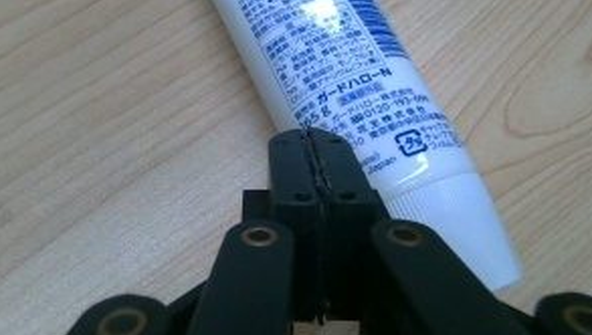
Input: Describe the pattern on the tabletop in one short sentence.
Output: The tabletop has a wavy, light brown wood grain.
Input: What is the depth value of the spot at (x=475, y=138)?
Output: I'd say 5.7 inches.
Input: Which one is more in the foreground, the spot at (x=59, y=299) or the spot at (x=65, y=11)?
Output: The spot at (x=59, y=299) is nearer the lens.
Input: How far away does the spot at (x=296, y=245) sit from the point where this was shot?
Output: Its depth is about 3.1 inches.
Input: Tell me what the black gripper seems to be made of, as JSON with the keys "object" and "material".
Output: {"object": "black gripper", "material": "plastic"}
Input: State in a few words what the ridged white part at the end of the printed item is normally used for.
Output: Closing the tube
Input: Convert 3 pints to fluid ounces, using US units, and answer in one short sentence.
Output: Three US pints equal 48 US fluid ounces.
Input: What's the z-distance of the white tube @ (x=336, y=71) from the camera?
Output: It's roughly 4.5 inches from the lens.
